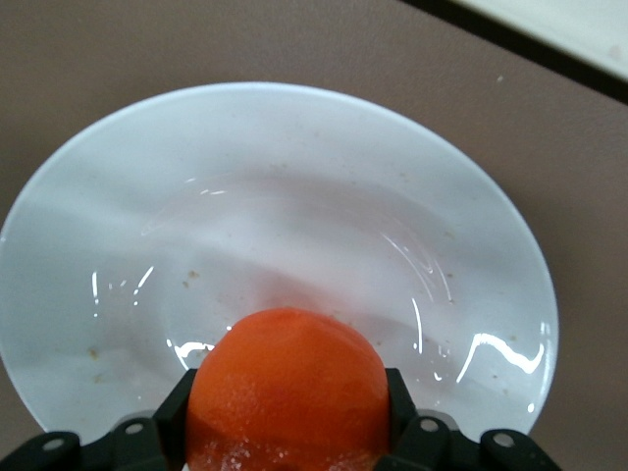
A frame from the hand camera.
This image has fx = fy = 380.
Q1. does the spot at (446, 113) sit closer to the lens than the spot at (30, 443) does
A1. no

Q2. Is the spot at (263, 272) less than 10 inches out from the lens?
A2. yes

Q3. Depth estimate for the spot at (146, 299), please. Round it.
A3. 7 inches

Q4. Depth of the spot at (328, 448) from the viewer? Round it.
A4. 4 inches

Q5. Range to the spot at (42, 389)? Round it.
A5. 7 inches

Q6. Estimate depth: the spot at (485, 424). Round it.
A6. 7 inches

